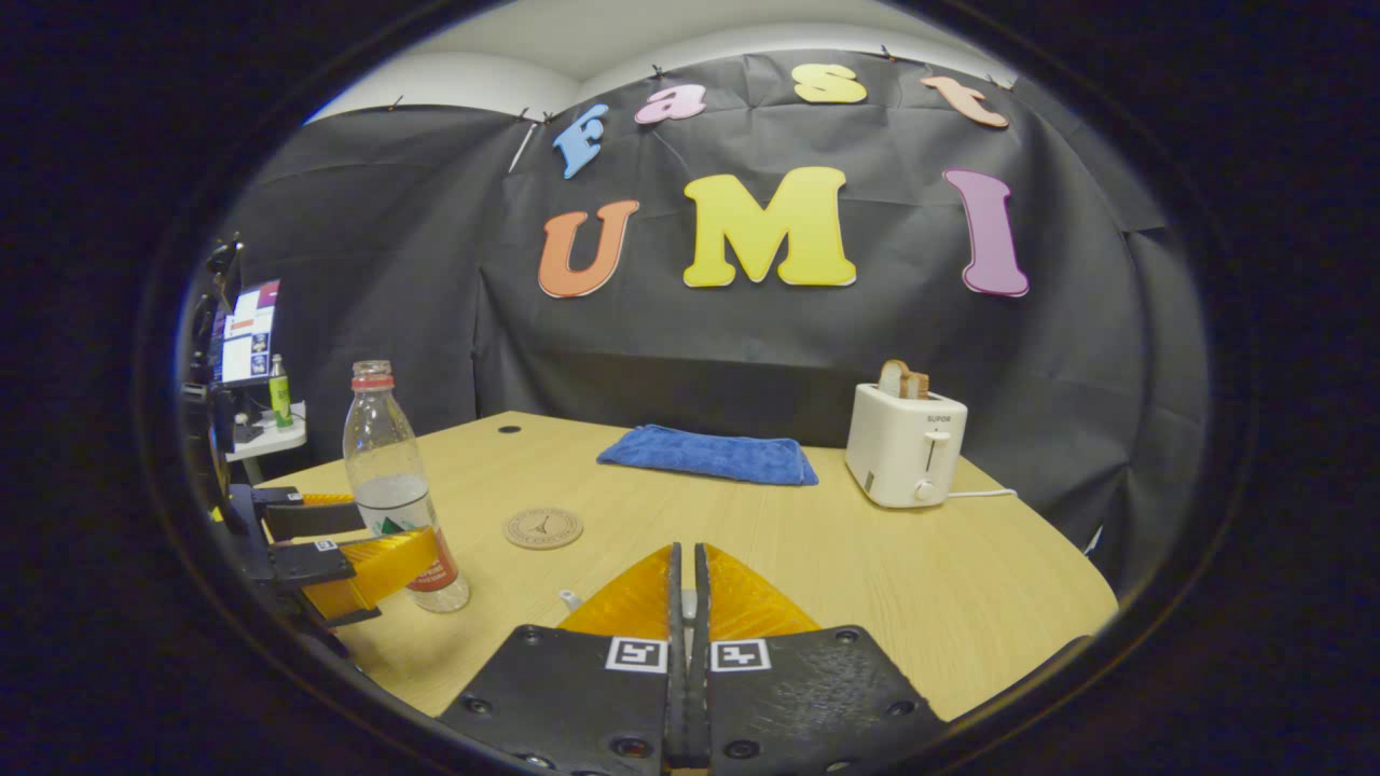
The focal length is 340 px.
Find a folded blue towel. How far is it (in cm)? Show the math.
Location: (706, 453)
Opposite edges: (613, 444), (809, 465)
Apparent span = √((809 - 613)² + (465 - 444)²) = 197 px
Physical span ≈ 35.7 cm
Distance from the camera = focal length · physical span / apparent span = 340 · 35.7 / 197 = 61.6 cm
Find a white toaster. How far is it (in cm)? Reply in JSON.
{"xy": [906, 444], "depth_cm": 37.1}
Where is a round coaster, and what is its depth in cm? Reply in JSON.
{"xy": [542, 527], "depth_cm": 34.1}
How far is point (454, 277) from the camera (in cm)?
86.5
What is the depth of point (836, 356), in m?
0.60
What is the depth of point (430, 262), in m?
0.79
